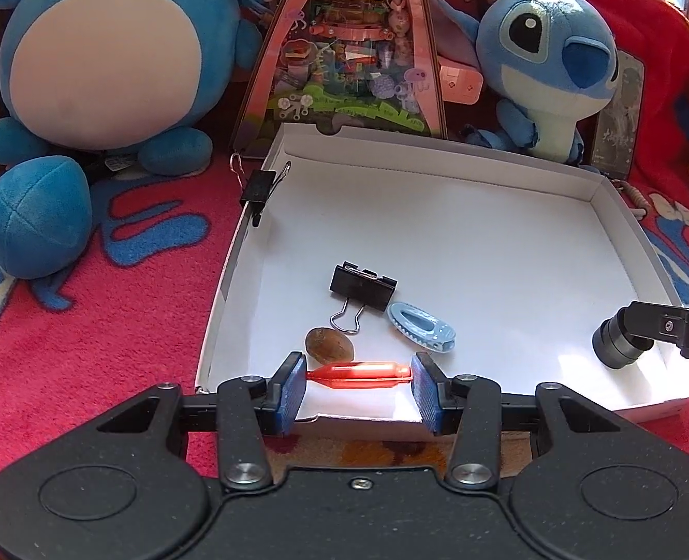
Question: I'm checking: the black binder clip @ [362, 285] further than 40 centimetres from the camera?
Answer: No.

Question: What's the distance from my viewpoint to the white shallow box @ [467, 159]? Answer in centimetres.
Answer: 29.6 centimetres.

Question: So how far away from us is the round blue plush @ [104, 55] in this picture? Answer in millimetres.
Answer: 181 millimetres.

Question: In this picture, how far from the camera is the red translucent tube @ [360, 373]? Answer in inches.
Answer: 6.0 inches.

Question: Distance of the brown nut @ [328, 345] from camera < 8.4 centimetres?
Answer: No.

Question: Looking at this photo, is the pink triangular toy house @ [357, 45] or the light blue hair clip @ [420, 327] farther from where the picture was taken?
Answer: The pink triangular toy house.

